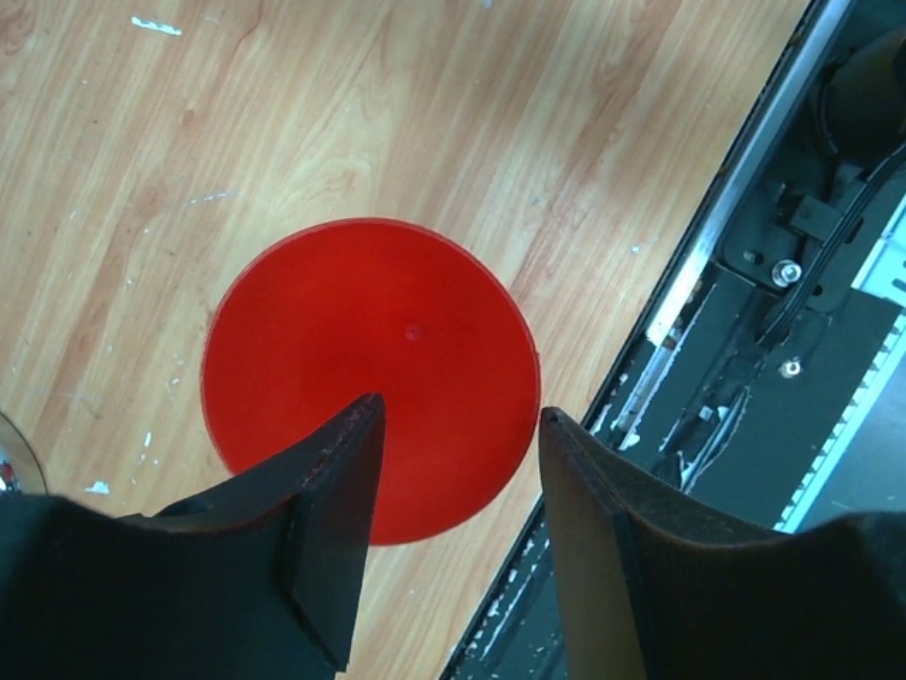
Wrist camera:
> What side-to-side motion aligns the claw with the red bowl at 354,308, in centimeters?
Left: 2.5 cm
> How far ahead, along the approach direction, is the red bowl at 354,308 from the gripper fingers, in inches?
0.4 in
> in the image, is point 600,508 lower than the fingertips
Yes
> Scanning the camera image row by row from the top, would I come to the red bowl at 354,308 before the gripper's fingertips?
Yes
